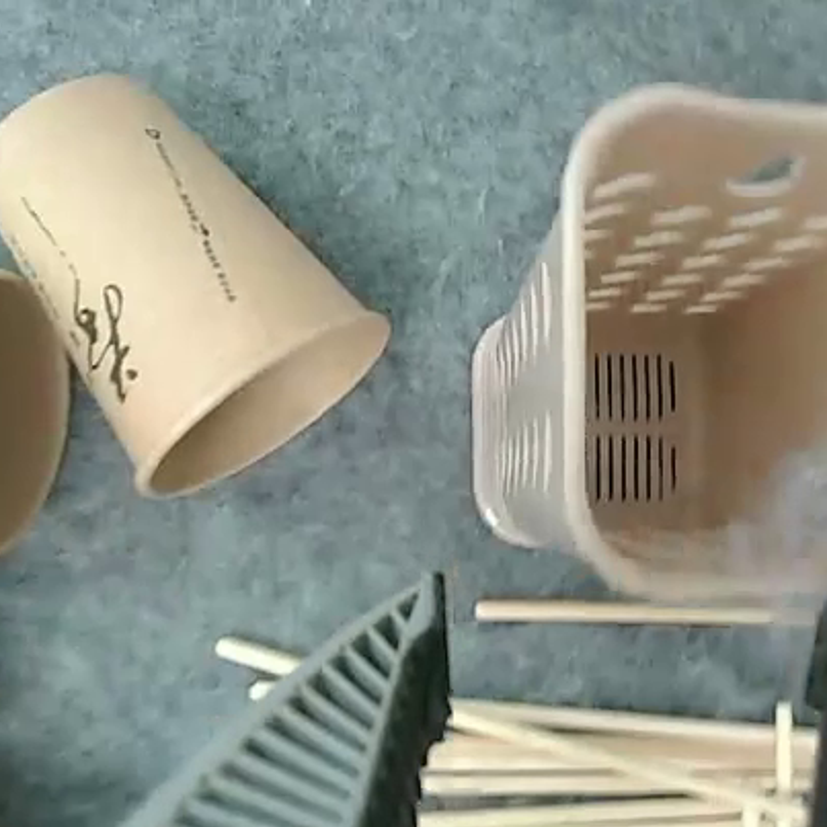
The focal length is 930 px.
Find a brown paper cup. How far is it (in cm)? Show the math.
Position in the image: (212, 337)
Endpoints: (58, 326), (268, 212)
Size in pixels = √((268 - 58)² + (326 - 212)²) = 239 px
True size ≈ 5.5 cm
Distance from the camera = focal length · true size / size in pixels = 930 · 5.5 / 239 = 21.4 cm
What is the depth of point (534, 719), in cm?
27.5
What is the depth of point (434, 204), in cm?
26.7
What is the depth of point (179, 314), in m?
0.204
